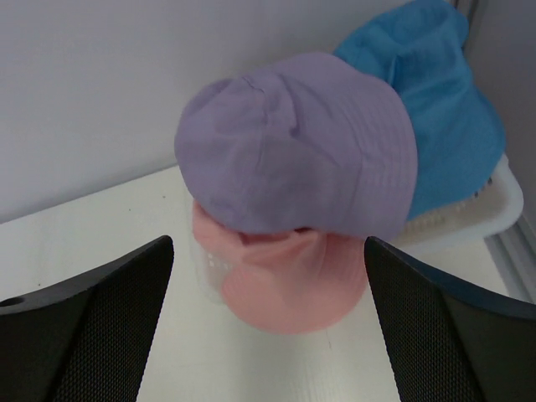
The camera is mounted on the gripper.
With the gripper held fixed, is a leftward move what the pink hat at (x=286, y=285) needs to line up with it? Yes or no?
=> Yes.
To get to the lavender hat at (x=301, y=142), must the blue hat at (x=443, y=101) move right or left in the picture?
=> Left.
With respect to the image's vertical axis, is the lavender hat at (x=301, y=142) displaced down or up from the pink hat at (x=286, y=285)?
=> Up.
